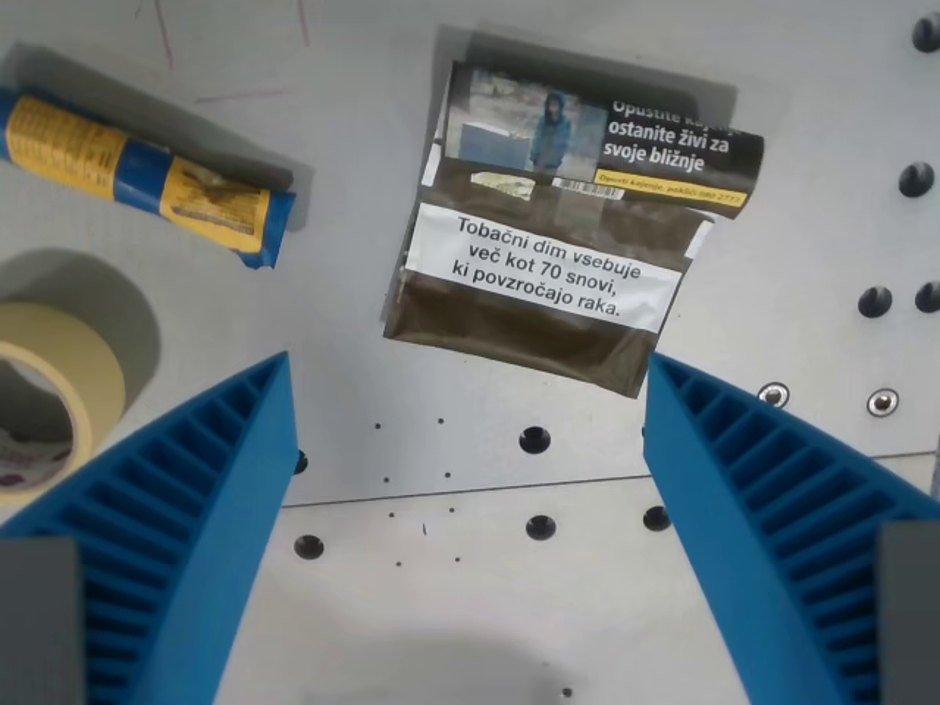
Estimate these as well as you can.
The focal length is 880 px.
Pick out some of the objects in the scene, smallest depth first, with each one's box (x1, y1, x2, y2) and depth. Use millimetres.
blue and yellow tube: [0, 88, 295, 269], 399 mm
masking tape roll: [0, 303, 125, 505], 442 mm
brown tobacco pouch: [385, 159, 712, 398], 451 mm

